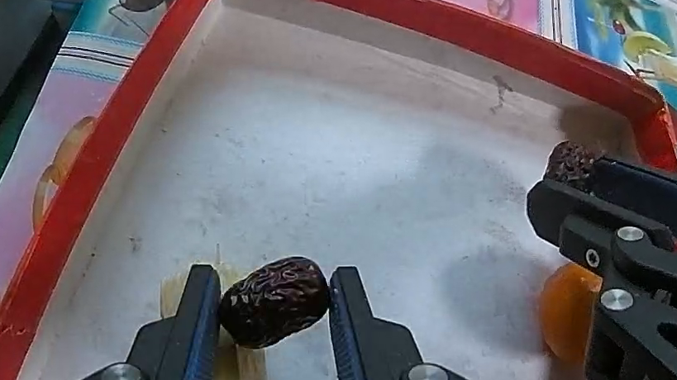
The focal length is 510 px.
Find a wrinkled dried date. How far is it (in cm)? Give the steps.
Position in the image: (277, 300)
Edges: (257, 270), (289, 333)
Span in pixels = √((289 - 257)² + (333 - 270)²) = 71 px
Real span ≈ 1.6 cm
Distance = focal length × real span / span in pixels = 510 × 1.6 / 71 = 11.5 cm
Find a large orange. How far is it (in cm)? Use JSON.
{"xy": [566, 300], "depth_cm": 12.5}
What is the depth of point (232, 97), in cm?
18.9
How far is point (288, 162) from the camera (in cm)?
17.6
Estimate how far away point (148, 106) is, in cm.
17.9
